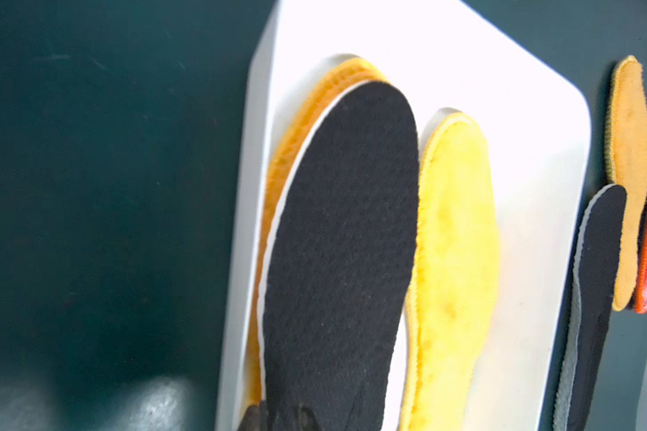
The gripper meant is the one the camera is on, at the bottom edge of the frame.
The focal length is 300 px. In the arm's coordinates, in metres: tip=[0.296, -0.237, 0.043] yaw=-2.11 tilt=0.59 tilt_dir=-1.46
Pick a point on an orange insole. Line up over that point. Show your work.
Orange insole: pixel (285, 154)
Going straight down, the gripper lands at: (281, 425)
Gap right in the image ≈ 0.012 m
Gap up in the image ≈ 0.083 m
Image right, in the arm's axes = (cos(yaw), sin(yaw)) = (cos(-2.11), sin(-2.11)) = (-0.513, -0.858)
Image up, in the arm's axes = (-sin(yaw), cos(yaw)) = (0.858, -0.513)
Move = gap right × image right + gap up × image up = 0.012 × (-0.513, -0.858) + 0.083 × (0.858, -0.513) = (0.065, -0.053) m
Goal = tip + move = (0.296, -0.237) + (0.065, -0.053) = (0.361, -0.290) m
Length of the move = √(0.065² + (-0.053)²) = 0.084 m
Lined up already (within 0.02 m)? 0.084 ≥ 0.02, so no
